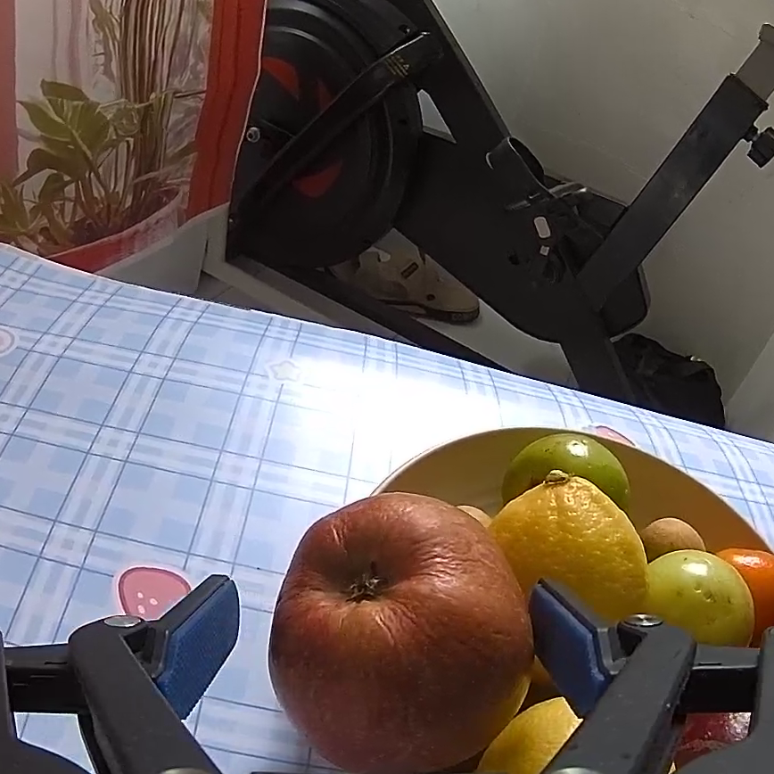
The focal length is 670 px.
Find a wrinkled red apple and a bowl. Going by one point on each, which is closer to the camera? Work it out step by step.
Wrinkled red apple: pixel (401, 634), depth ≈ 11.5 cm
Bowl: pixel (461, 473), depth ≈ 24.5 cm
Compare the depths: 11.5 < 24.5
Closer: wrinkled red apple
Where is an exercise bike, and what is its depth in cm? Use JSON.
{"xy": [341, 162], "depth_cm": 97.0}
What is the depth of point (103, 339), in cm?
28.8
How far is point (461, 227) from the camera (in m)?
0.969
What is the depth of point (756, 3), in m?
0.765
